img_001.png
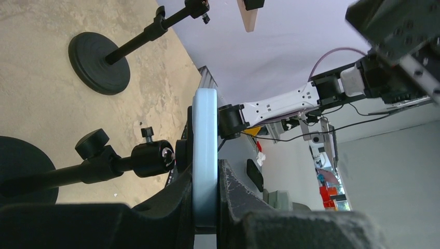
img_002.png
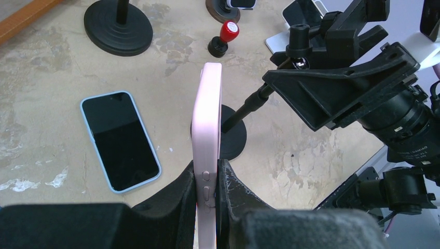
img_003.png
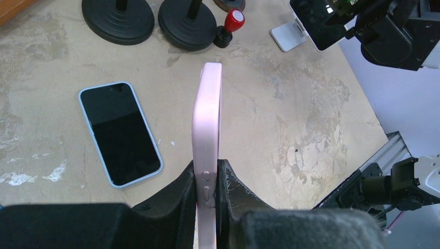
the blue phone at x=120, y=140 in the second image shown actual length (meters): 0.150
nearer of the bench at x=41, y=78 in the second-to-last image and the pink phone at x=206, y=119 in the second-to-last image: pink phone
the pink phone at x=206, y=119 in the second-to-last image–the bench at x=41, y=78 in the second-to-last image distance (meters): 0.345
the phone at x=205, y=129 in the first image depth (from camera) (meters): 0.113
